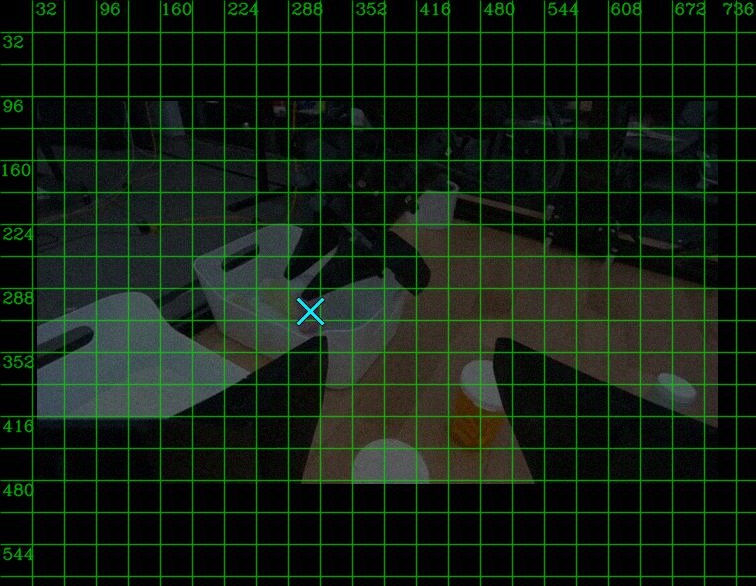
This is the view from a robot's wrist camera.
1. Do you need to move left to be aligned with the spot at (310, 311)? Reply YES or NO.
YES.
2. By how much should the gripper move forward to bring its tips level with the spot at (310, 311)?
I'd say 23.7 cm.
